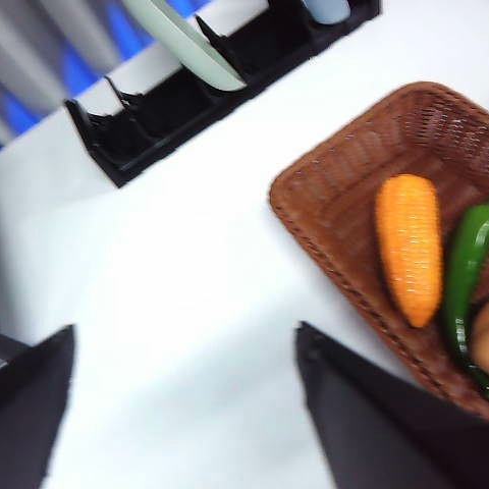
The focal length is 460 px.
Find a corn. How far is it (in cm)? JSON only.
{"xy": [408, 218], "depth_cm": 39.5}
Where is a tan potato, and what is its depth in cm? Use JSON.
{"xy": [487, 338], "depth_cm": 32.2}
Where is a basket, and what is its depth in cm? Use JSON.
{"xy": [426, 131], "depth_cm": 46.8}
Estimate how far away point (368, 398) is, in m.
0.089
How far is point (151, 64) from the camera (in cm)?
73.4
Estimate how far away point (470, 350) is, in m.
0.342
